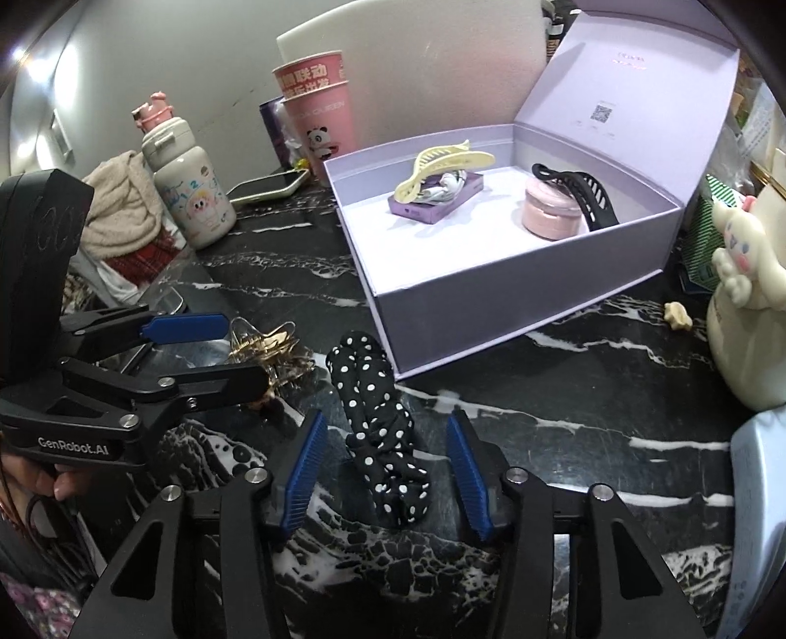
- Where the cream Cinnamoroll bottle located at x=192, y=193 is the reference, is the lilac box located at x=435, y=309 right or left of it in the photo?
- right
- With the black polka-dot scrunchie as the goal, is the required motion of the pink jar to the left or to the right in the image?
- left
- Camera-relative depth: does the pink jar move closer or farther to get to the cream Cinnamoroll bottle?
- farther
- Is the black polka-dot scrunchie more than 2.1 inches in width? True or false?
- false
